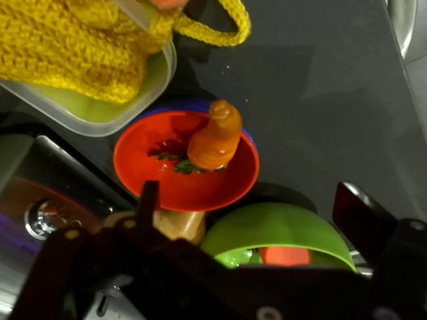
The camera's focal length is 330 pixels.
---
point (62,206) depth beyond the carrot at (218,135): 13.8 cm.
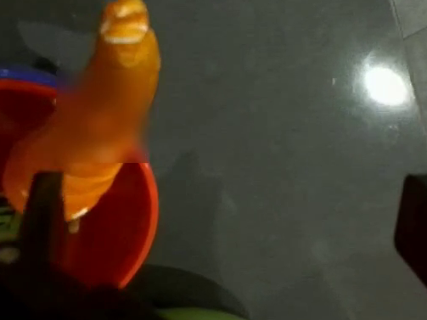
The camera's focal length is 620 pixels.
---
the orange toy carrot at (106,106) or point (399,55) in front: The orange toy carrot at (106,106).
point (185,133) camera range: 31.8 cm.
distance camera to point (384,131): 35.3 cm.
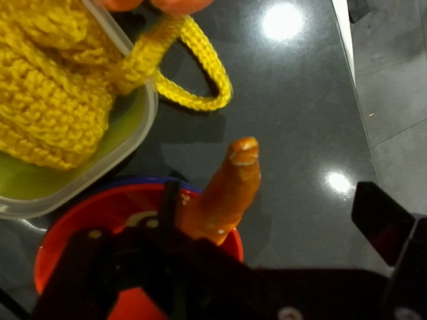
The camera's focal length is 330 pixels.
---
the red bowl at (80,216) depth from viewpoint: 21.3 cm.
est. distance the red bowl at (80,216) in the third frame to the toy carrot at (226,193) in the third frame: 12.0 cm.
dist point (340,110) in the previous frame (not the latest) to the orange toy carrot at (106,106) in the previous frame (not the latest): 19.4 cm.
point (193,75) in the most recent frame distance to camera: 22.8 cm.
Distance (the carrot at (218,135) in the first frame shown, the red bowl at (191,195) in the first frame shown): 16.9 cm.
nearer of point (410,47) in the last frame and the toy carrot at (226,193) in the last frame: The toy carrot at (226,193) in the last frame.
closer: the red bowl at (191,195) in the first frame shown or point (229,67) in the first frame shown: Point (229,67) in the first frame shown.
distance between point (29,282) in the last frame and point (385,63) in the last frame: 135.9 cm.
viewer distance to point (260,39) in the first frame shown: 27.8 cm.
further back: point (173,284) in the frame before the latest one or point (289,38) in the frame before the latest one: Point (173,284) in the frame before the latest one.
